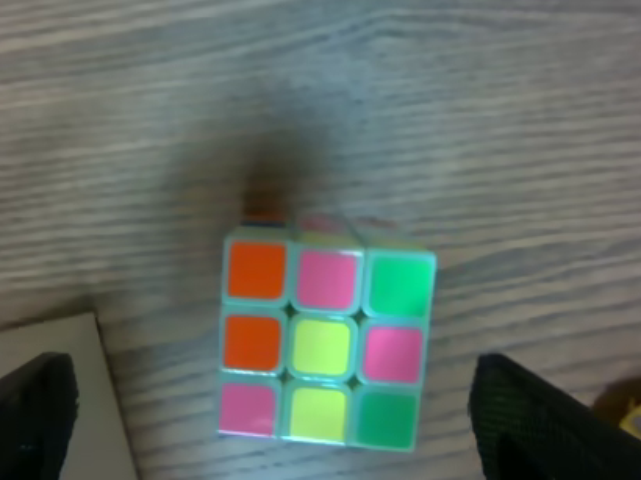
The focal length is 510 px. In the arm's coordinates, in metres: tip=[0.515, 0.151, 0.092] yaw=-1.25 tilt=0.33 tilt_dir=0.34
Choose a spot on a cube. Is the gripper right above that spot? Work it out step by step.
Cube: at (319, 347)
Where the gripper would land: (266, 313)
Error right in the picture ≈ 0.014 m
Error up in the picture ≈ -0.009 m
Picture right, in the arm's axes = (cos(yaw), sin(yaw)) = (cos(-1.25), sin(-1.25)) = (0.315, -0.949)
Picture up, in the arm's axes = (-sin(yaw), cos(yaw)) = (0.949, 0.315)
Move = error right × picture right + error up × picture up = 0.014 × (0.315, -0.949) + (-0.009) × (0.949, 0.315) = (-0.004, -0.016) m
New position = tip + move = (0.515, 0.151) + (-0.004, -0.016) = (0.511, 0.135) m
Distance to move = √((-0.004)² + (-0.016)²) = 0.016 m
Lined up (within 0.02 m)? 0.016 < 0.02, so yes
